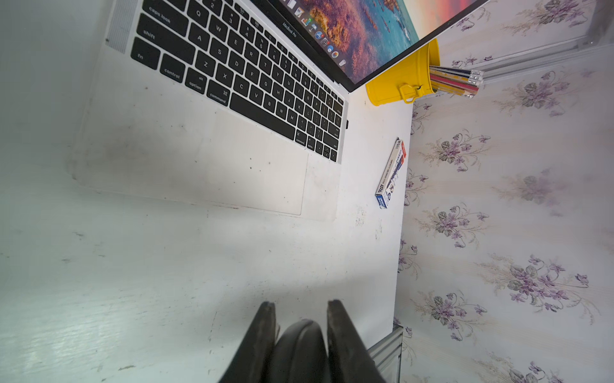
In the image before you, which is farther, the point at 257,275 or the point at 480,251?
the point at 480,251

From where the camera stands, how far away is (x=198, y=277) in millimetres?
206

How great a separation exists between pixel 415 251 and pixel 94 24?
0.81 meters

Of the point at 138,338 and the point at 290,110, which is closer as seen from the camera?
the point at 138,338

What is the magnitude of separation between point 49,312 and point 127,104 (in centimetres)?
13.9

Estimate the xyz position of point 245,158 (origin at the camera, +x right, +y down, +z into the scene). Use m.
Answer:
(-0.063, -0.031, 0.233)

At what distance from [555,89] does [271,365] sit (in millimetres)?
876

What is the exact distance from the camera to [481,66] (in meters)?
0.63

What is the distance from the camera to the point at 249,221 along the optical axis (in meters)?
0.24

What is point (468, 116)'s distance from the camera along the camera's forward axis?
66.9 cm

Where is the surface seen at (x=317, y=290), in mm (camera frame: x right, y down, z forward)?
(22, 152, 342)

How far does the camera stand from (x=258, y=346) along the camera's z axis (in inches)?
2.50

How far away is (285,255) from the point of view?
11.33 inches

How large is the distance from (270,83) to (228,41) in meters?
0.06

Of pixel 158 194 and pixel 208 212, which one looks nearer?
pixel 158 194

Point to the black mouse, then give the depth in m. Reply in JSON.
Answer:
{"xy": [299, 345], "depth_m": 0.069}

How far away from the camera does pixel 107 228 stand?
157 millimetres

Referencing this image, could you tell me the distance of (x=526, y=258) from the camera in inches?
21.41
